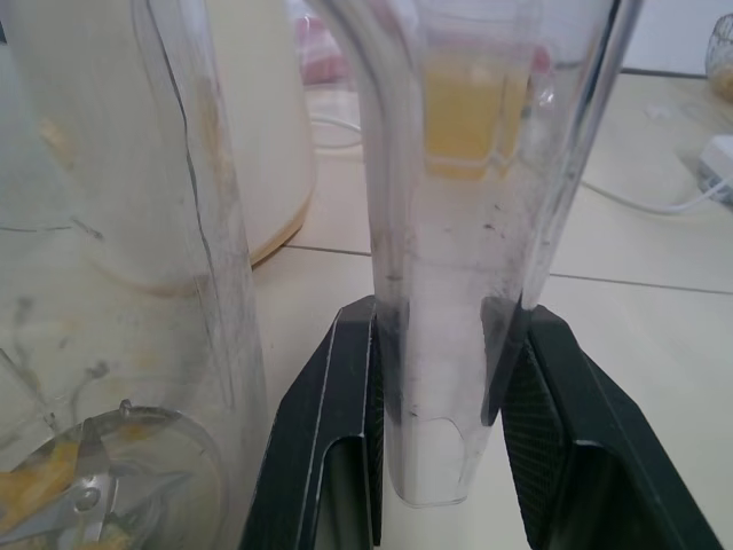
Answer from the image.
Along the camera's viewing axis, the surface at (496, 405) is 79 mm out.
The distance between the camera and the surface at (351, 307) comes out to 80 mm.
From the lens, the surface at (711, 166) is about 310 mm away.
